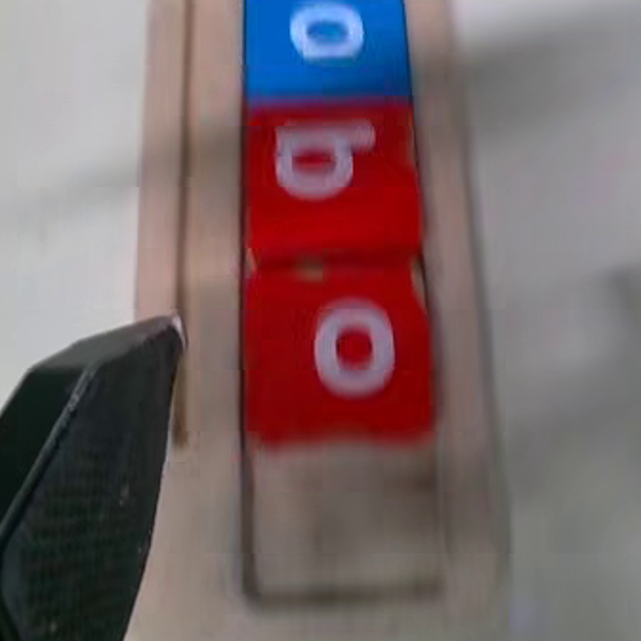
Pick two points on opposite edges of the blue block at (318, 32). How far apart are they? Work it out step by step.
Actual size ≈ 3.0 cm
Opposite edges: (245, 34), (405, 30)
Size in pixels = sqrt((405 - 245)^2 + (34 - 30)^2) = 160 px
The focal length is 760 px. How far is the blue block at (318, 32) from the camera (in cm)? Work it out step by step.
Depth = focal length * actual size / size in pixels = 760 * 3.0 / 160 = 14.2 cm
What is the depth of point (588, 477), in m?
0.13
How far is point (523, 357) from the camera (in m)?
0.13
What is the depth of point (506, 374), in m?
0.13
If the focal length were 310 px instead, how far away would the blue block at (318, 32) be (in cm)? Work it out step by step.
Depth = focal length * actual size / size in pixels = 310 * 3.0 / 160 = 5.8 cm
